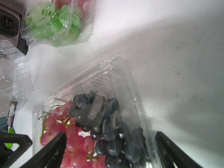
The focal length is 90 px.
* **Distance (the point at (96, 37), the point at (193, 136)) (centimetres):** 19.5
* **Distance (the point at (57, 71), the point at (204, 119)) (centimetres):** 29.4
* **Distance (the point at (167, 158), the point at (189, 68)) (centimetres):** 8.7
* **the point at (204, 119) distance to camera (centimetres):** 9.7
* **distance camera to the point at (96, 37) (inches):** 7.1
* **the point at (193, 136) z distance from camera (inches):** 4.0
